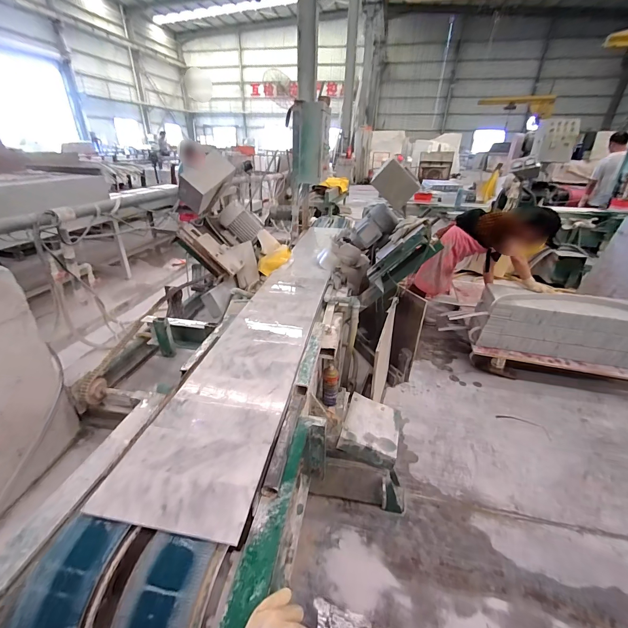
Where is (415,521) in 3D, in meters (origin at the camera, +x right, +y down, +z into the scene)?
(0.411, 0.844, 1.257)

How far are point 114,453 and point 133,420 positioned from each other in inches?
3.65

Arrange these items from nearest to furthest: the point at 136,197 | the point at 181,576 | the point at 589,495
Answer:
the point at 181,576, the point at 589,495, the point at 136,197

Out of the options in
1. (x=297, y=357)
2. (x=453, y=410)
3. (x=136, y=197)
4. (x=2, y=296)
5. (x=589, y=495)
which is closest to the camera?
(x=297, y=357)

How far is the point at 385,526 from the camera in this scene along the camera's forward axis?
4.050ft

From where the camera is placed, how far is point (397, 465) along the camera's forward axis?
4.839ft

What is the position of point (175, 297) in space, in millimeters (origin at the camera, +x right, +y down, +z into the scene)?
(-910, -111, 2034)

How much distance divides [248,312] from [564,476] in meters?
1.573

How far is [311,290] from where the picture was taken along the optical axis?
57.55 inches

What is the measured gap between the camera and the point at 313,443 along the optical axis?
81.3 centimetres

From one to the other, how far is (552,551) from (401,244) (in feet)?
4.261

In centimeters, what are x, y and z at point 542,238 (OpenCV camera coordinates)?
(148.3, -49.2, 200.7)

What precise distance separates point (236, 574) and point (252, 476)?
15.4 cm

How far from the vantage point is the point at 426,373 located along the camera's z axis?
2.062 m

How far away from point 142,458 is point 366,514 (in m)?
0.985

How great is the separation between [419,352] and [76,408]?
2137 mm

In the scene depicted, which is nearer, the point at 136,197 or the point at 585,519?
the point at 585,519

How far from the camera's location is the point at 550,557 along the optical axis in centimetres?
112.8

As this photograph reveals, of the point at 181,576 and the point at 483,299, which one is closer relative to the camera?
the point at 181,576

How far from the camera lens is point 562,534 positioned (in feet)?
4.009

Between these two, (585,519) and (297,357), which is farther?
(585,519)

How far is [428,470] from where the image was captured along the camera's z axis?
4.804 ft

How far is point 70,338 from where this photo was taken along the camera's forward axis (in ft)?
7.550
